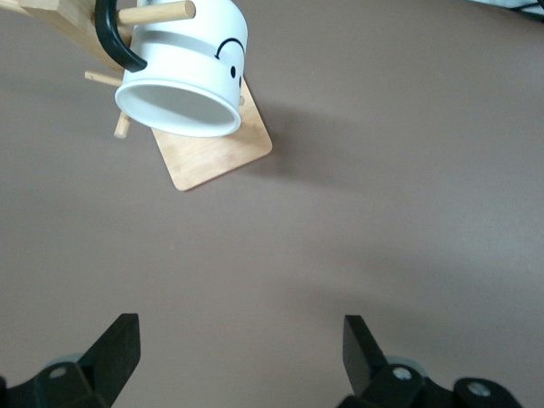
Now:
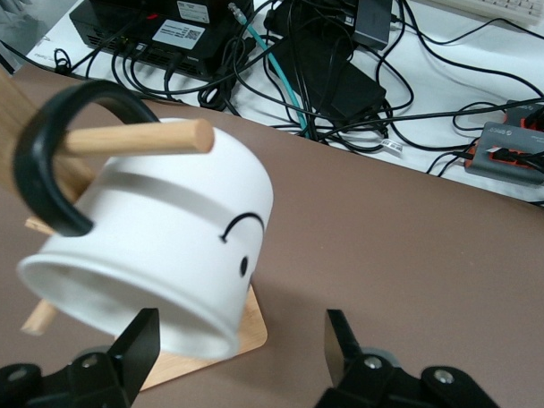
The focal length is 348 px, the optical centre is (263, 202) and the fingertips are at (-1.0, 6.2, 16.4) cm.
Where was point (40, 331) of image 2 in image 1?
[124, 135]
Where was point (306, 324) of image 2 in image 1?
[302, 134]
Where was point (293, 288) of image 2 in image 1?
[290, 107]
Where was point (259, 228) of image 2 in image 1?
[240, 48]
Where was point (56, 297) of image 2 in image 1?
[132, 111]
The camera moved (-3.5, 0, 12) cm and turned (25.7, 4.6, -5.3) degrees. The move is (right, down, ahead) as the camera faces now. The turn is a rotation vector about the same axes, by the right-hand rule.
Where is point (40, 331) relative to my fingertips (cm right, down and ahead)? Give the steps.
Match in image 1: (124, 135)
Lens distortion: small
Corrected for the turn = (124, 135) rotated by (-25.7, -4.6, 5.3) degrees = (89, 279)
Parallax in y = 279 - 331 = -52 px
Pixels from centre = 279 - 202 = 77 px
Depth = (focal length * move down - pixels from centre * move ahead) / parallax = (348 * 0 - 77 * 12) / (-52) = (0 - 924) / (-52) = -924 / (-52) = 17.8 cm
Right of the camera = (x - centre x) * depth / focal length = (40 - 263) * 17.8 / 348 = -11.4 cm
Down from the camera = (y - centre y) * depth / focal length = (331 - 202) * 17.8 / 348 = 6.6 cm
From the fingertips = (right, down, depth) - fingertips = (-11.4, 6.6, 17.8) - (-1.0, 6.2, 16.4) = (-10.4, 0.4, 1.4) cm
Between the fingers? no
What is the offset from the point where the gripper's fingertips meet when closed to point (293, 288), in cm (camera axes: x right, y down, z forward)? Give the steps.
Match in image 1: (290, 107)
Lens distortion: small
Corrected for the turn = (290, 107) rotated by (-25.7, -4.6, 5.3) degrees = (263, 268)
Parallax in x = 263 - 293 = -30 px
Pixels from centre = 263 - 263 = 0 px
Depth = (focal length * move right - pixels from centre * move ahead) / parallax = (348 * (-3.5) - 0 * 12) / (-30) = (-1218 - 0) / (-30) = -1218 / (-30) = 40.6 cm
Right of the camera = (x - centre x) * depth / focal length = (293 - 263) * 40.6 / 348 = 3.5 cm
Down from the camera = (y - centre y) * depth / focal length = (288 - 202) * 40.6 / 348 = 10.0 cm
From the fingertips = (right, down, depth) - fingertips = (3.5, 10.0, 40.6) - (-1.0, 6.2, 16.4) = (4.5, 3.8, 24.2) cm
Between the fingers? no
